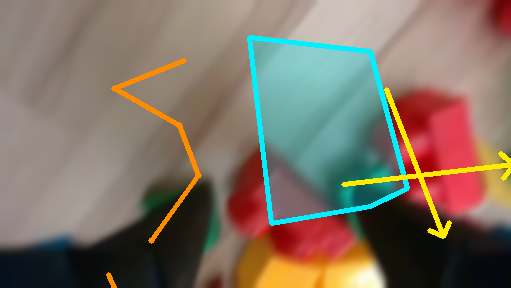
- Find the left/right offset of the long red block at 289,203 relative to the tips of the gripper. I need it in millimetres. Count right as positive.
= 5
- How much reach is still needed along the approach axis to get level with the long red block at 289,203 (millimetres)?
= 6
